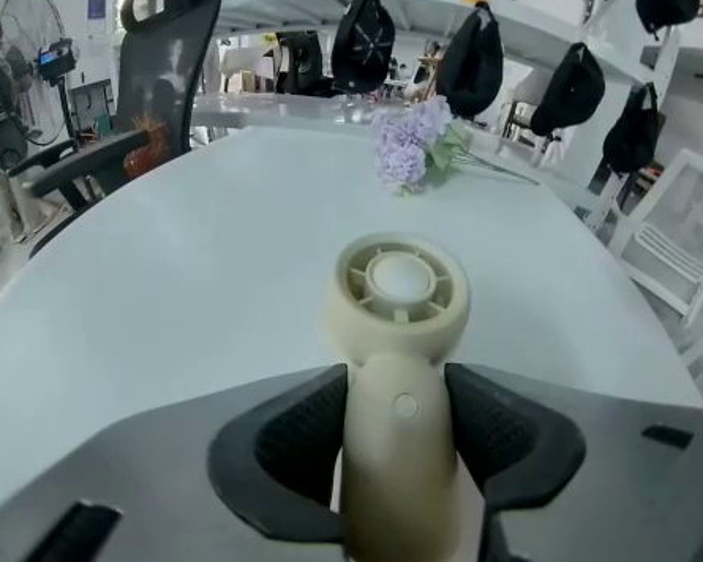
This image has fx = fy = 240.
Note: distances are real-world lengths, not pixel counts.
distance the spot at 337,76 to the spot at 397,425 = 64cm
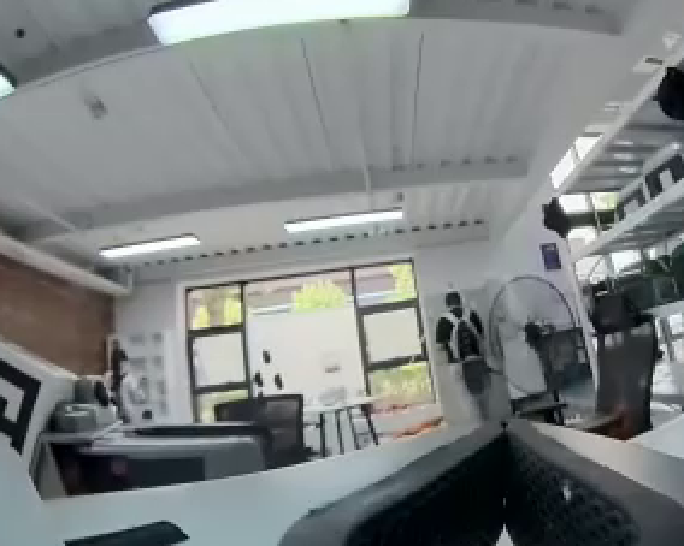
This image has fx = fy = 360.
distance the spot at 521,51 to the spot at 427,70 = 68cm
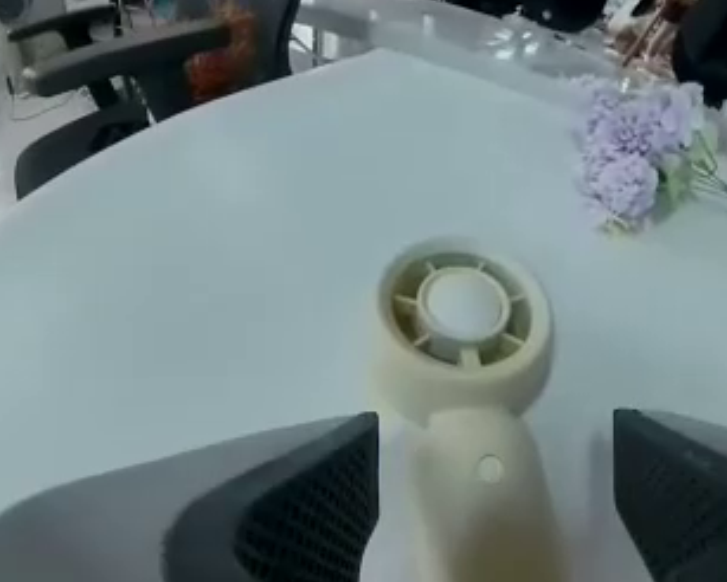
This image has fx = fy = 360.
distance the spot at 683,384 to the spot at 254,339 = 21cm
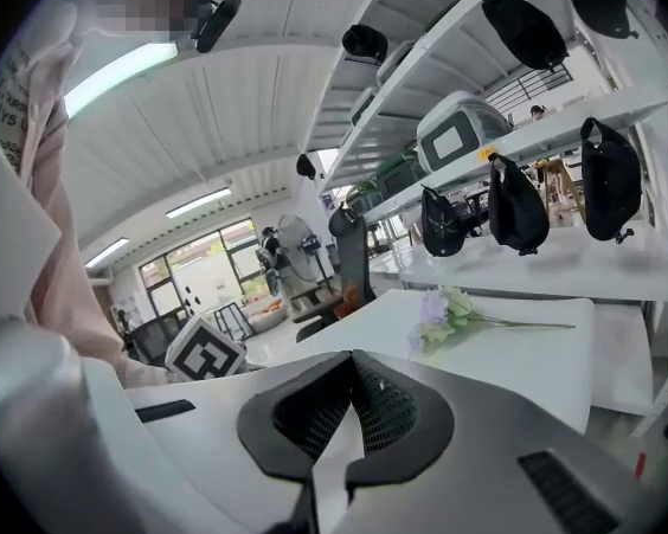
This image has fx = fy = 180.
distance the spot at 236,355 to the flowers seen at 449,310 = 35cm
